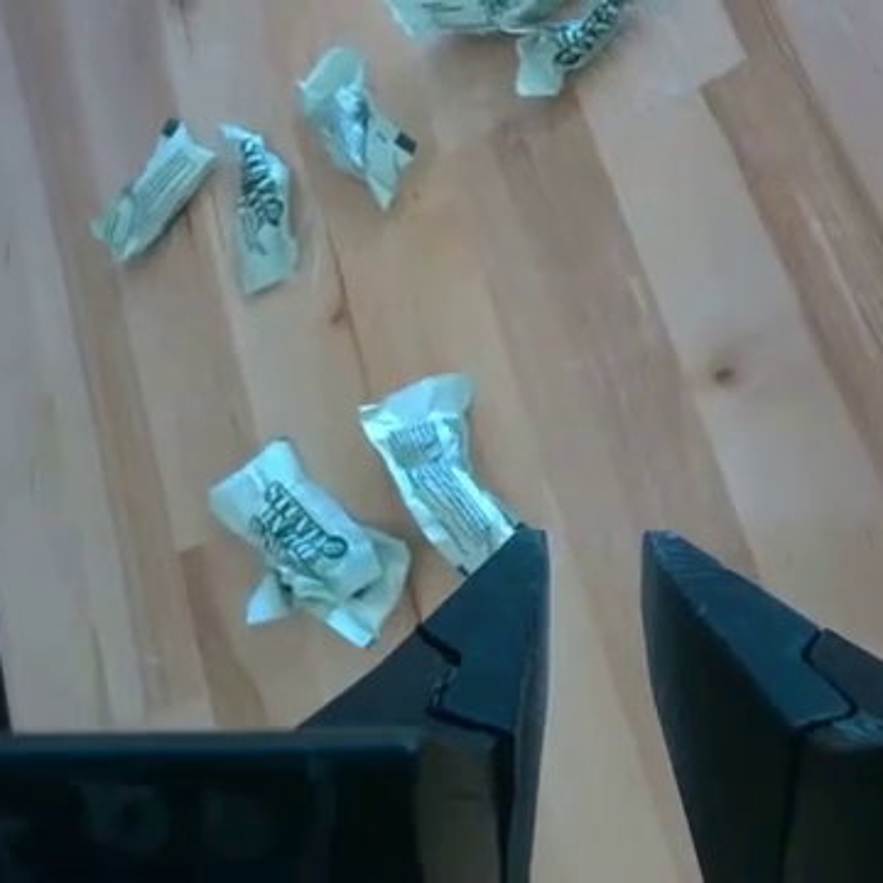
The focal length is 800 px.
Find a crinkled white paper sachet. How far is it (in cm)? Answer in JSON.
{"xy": [150, 204], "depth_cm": 26.9}
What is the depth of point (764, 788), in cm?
6.9
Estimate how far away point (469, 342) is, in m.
0.227
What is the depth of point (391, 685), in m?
0.065
